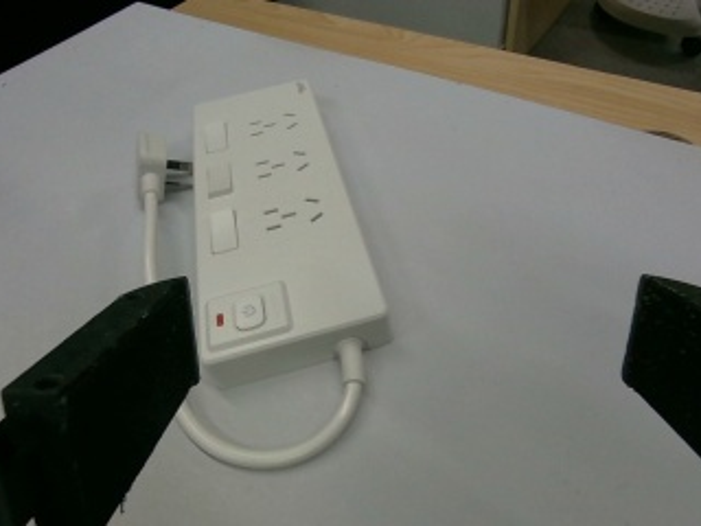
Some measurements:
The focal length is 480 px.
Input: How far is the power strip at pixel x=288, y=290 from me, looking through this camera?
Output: about 22.4 cm
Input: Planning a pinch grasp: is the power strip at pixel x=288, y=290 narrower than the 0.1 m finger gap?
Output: yep
